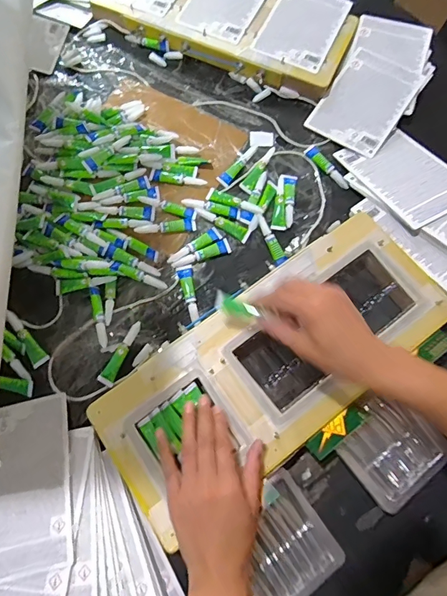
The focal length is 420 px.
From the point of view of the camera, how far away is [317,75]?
24.25 inches

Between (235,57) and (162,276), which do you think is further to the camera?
(235,57)

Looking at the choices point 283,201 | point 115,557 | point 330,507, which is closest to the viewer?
point 115,557

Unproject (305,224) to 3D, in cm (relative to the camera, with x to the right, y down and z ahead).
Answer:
(11.4, -10.5, 58.6)

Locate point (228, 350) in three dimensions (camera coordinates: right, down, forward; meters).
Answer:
(0.004, 0.058, 0.497)

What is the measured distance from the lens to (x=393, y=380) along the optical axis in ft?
1.260

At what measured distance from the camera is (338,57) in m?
0.634

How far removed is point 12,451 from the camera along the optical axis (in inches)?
18.38

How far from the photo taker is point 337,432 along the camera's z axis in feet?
1.575

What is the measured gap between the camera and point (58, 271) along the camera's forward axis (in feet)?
1.733

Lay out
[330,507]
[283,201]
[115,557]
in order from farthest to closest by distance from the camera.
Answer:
[283,201] → [330,507] → [115,557]

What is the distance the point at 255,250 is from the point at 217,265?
5.6cm

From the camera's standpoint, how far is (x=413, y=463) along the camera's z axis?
502 mm

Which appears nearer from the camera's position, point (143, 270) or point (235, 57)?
point (143, 270)

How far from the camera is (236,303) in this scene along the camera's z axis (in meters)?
0.467

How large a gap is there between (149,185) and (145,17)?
31.1cm

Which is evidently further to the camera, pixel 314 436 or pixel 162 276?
pixel 162 276

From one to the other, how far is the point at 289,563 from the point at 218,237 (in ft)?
1.228

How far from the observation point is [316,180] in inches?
24.03

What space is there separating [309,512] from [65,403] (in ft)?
0.960

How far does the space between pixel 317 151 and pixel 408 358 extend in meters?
0.345

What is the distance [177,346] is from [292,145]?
1.167ft

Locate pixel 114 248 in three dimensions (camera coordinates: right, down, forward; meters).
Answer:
(-0.147, -0.068, 0.544)
